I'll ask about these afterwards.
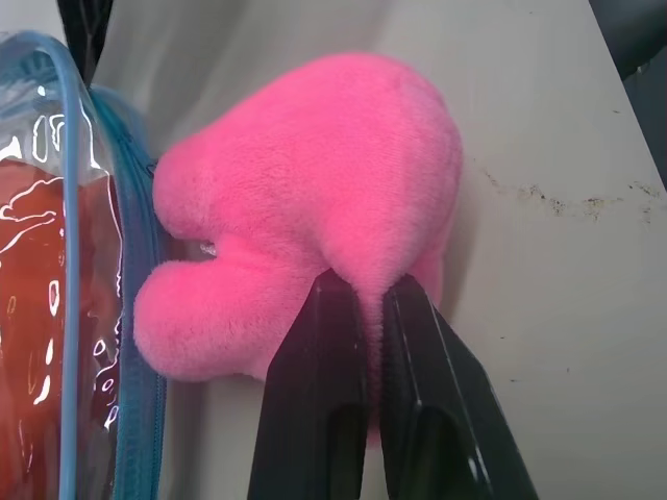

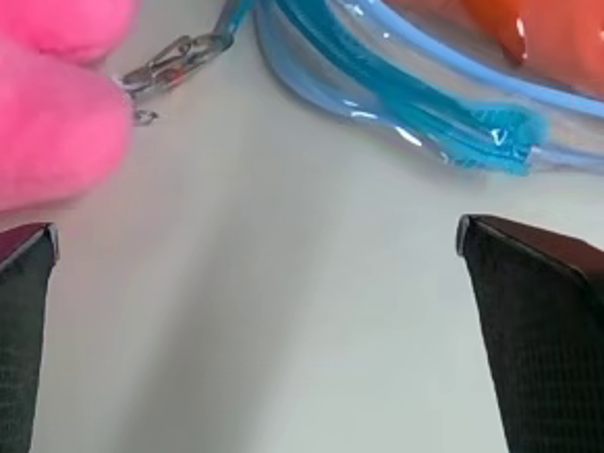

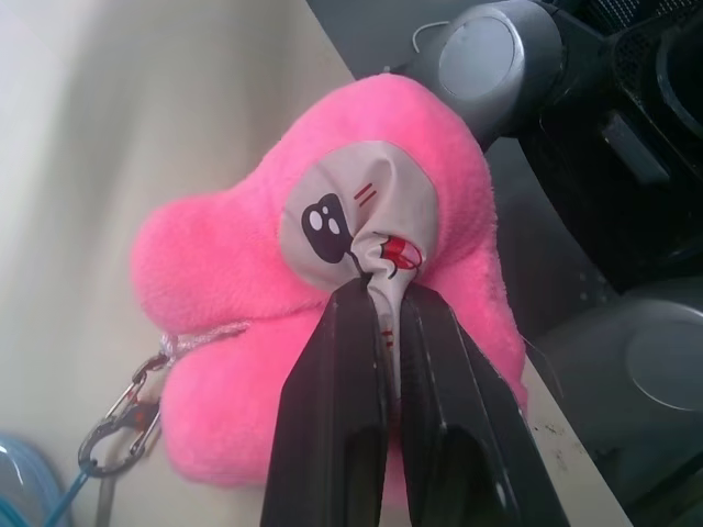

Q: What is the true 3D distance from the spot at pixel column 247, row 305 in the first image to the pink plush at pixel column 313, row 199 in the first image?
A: 0.031 m
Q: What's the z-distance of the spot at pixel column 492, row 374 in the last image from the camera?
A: 0.069 m
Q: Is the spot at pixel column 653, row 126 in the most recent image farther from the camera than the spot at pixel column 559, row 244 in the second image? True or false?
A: true
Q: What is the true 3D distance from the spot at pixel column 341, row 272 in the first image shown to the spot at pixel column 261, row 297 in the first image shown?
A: 0.026 m
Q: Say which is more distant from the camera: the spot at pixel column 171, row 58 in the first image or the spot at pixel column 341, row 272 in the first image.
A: the spot at pixel column 171, row 58 in the first image
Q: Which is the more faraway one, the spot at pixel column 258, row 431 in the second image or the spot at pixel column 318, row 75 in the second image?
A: the spot at pixel column 318, row 75 in the second image
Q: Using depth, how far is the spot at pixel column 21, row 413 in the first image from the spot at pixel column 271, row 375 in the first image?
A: 0.088 m
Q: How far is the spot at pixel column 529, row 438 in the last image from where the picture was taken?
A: 0.061 m
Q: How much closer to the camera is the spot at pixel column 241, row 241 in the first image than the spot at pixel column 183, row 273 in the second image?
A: 0.072 m
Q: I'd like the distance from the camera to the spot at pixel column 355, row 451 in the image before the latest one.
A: 0.171 m
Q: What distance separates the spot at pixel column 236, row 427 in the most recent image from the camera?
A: 0.092 m
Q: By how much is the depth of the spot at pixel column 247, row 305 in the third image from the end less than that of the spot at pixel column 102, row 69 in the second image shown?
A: 0.088 m
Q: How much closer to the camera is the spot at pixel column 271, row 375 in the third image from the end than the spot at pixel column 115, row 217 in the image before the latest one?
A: 0.111 m
